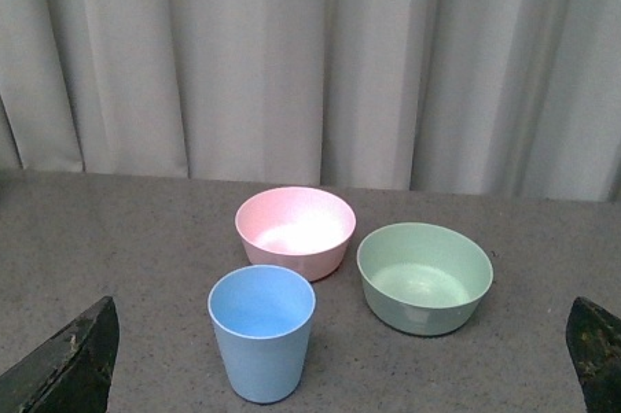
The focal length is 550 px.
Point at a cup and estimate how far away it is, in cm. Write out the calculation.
Position in the image: (260, 305)
Endpoints: (251, 267), (287, 395)
Apparent size = sqrt((287 - 251)**2 + (395 - 267)**2) = 133 px
Real size ~ 9.9 cm
Distance = focal length * real size / apparent size = 550 * 9.9 / 133 = 40.9 cm
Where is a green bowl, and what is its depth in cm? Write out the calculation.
Position in the image: (427, 277)
Endpoints: (362, 279), (492, 279)
Apparent size = 492 - 362 = 130 px
Real size ~ 11.7 cm
Distance = focal length * real size / apparent size = 550 * 11.7 / 130 = 49.5 cm
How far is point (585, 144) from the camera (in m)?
0.657
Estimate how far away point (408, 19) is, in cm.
58.1
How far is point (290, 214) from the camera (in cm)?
60.3
